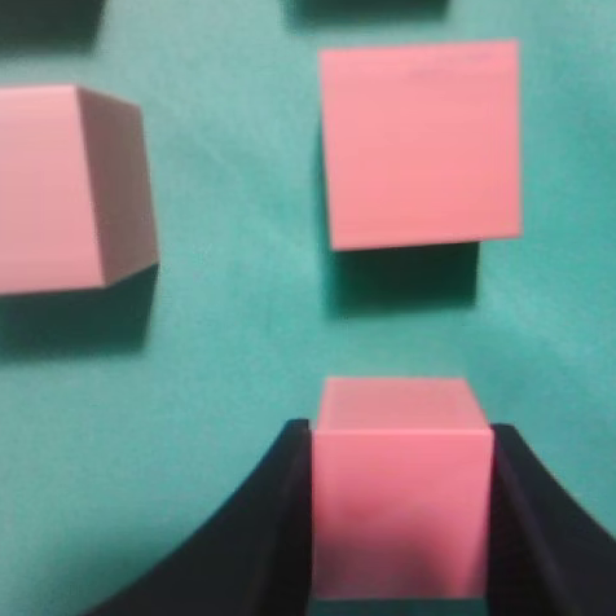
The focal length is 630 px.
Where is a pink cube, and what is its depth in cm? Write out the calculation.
Location: (400, 493)
Edges: (313, 489), (491, 489)
Size in the image = 491 − 313 = 178 px
Real size ≈ 3.0 cm
Depth = focal length × real size ÷ size in the image = 630 × 3.0 ÷ 178 = 10.6 cm
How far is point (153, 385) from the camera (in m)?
0.129
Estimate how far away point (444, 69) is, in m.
0.096
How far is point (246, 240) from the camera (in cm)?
12.6
